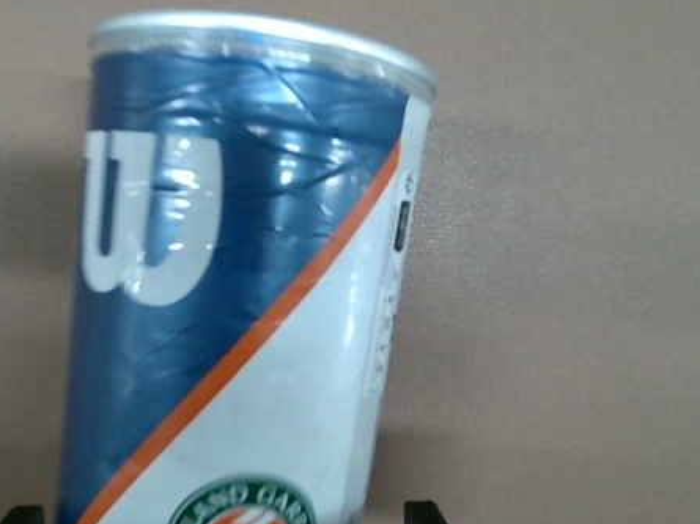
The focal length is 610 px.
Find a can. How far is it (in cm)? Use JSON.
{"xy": [254, 143], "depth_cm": 9.9}
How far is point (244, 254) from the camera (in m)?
0.102
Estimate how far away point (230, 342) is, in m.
0.104
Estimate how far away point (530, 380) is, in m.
0.182
